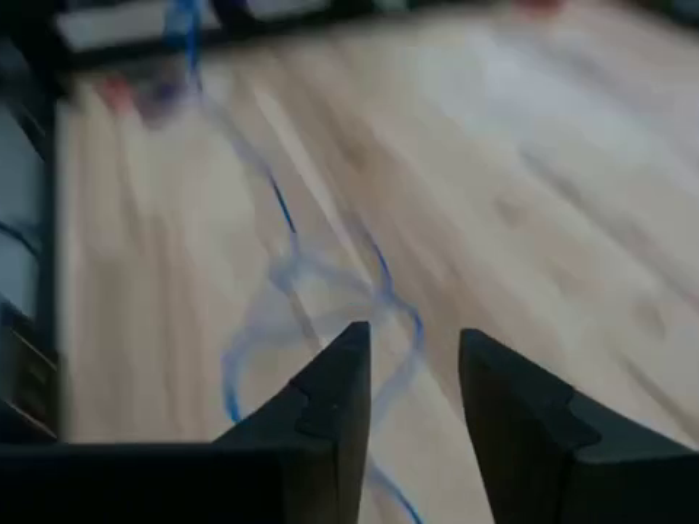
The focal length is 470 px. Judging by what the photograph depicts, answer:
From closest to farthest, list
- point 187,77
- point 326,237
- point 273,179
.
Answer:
point 326,237 < point 273,179 < point 187,77

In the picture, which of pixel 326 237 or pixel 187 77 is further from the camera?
pixel 187 77

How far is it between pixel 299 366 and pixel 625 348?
19.0 cm

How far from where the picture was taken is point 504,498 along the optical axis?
0.254 feet

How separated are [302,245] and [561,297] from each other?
178mm

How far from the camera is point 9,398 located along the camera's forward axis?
0.690 feet

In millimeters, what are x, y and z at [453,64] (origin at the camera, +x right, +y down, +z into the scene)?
(118, -223, 528)

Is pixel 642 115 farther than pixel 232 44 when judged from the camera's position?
No

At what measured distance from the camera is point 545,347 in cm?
27.0

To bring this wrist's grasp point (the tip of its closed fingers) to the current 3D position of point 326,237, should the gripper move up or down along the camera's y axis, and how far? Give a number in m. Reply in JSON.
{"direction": "up", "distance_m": 0.036}

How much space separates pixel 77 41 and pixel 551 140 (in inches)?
20.73

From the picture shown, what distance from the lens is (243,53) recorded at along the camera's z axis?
56.8 centimetres

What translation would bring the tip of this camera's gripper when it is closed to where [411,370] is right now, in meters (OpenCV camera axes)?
(0.019, 0.042, 0.156)

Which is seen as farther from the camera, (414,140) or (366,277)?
(414,140)

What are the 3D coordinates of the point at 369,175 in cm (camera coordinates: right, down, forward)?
(1.7, -7.2, 39.4)

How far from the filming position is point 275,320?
0.295 meters

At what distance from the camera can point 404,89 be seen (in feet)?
1.617

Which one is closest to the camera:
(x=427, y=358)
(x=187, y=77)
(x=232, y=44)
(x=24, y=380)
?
(x=24, y=380)

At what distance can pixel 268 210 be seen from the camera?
368 millimetres

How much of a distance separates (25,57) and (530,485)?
2.016 ft

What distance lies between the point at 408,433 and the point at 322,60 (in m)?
0.451

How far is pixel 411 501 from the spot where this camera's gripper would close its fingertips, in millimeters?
144

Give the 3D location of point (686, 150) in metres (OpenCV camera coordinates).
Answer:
(0.297, -0.098, 0.397)

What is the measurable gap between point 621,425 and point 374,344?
0.720 feet

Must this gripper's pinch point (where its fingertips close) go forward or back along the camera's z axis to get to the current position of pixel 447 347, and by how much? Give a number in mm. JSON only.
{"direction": "forward", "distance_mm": 166}

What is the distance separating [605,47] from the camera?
21.56 inches

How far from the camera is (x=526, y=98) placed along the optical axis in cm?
47.1
